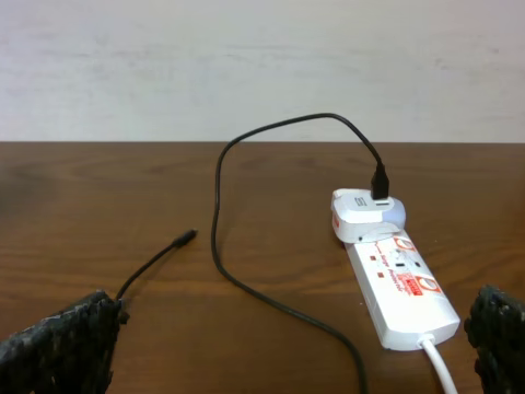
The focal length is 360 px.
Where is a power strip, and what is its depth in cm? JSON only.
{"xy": [411, 311], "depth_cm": 27.4}
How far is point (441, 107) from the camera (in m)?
0.595
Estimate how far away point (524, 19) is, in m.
0.532
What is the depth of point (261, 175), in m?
0.509
